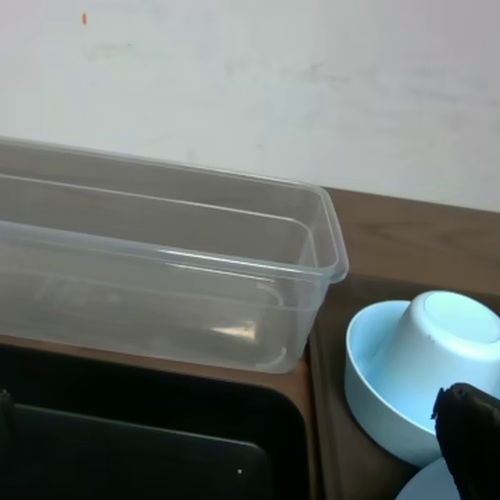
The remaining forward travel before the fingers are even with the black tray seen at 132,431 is 12.4 centimeters.
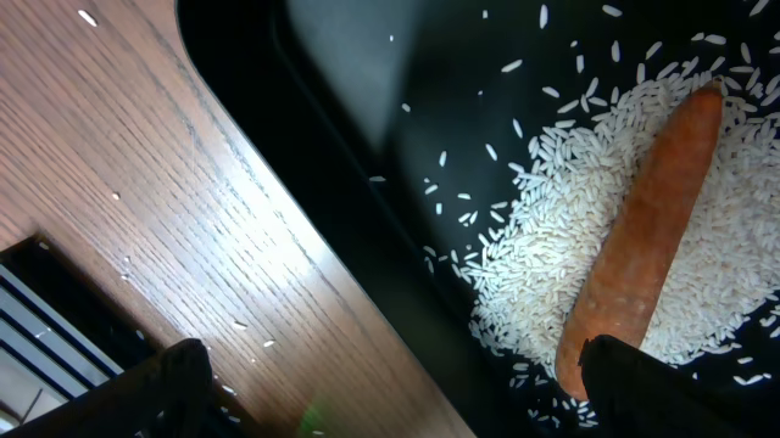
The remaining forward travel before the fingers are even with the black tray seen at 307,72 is 8.3 centimeters.
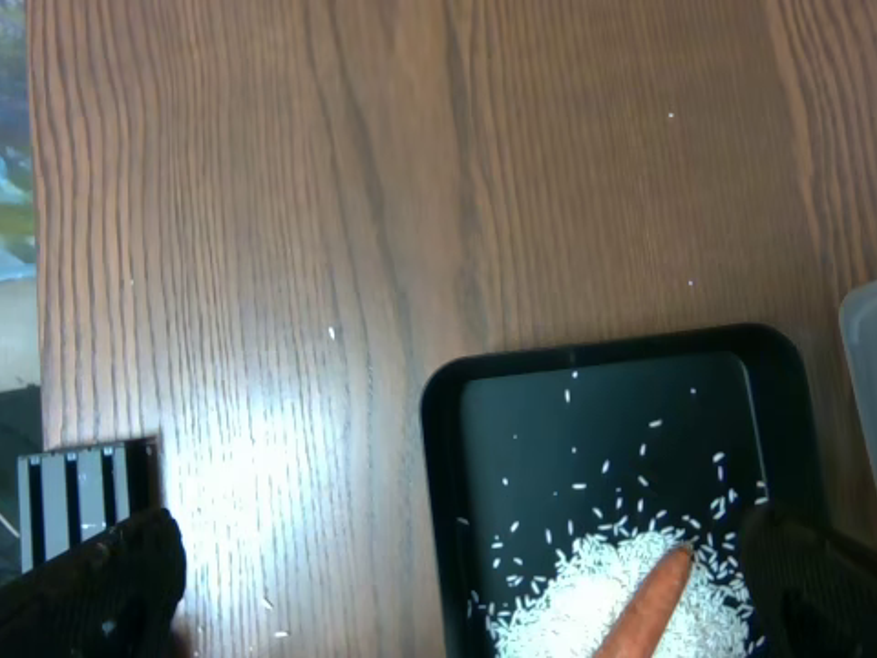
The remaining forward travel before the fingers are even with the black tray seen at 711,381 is 20.6 centimeters.
